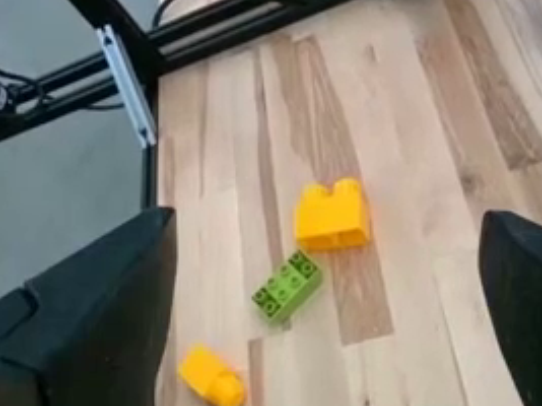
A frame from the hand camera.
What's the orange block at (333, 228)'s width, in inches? 2.6 inches.
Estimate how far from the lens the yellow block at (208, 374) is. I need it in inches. 22.2 inches.
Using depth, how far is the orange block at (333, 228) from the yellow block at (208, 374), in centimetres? 16.6 centimetres.
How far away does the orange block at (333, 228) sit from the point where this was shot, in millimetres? 594 millimetres.
